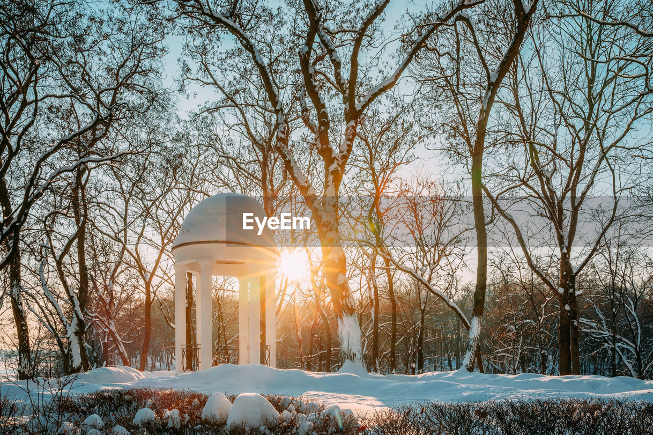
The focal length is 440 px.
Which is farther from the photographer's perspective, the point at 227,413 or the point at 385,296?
the point at 385,296

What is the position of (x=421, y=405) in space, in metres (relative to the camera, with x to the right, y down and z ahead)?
(1.15, 2.28, 5.29)

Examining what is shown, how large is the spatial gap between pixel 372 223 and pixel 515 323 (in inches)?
438

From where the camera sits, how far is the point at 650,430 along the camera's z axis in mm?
4151

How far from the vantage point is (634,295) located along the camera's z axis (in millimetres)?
24512

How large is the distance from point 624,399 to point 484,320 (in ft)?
108

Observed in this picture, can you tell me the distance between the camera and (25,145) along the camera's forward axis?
1421 centimetres

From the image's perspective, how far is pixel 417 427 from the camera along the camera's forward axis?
163 inches

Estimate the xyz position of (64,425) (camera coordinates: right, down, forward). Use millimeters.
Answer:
(-2525, 2001, 4229)

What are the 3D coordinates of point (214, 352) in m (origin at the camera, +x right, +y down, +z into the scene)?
(-6.23, 7.50, 24.43)

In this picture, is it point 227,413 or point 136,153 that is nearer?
point 227,413

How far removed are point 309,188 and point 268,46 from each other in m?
9.44

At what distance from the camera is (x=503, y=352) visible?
2826 cm

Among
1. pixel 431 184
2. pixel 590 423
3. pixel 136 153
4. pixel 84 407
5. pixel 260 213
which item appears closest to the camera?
pixel 590 423

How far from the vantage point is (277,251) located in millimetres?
15642

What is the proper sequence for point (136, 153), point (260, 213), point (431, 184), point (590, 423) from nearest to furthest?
point (590, 423)
point (136, 153)
point (260, 213)
point (431, 184)

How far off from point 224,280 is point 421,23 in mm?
19723

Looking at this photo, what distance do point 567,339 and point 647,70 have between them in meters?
9.76

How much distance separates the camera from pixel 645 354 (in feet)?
88.5

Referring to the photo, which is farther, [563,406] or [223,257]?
[223,257]

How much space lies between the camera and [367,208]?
893 inches

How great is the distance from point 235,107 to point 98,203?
6.71m

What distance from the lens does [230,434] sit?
4191 mm
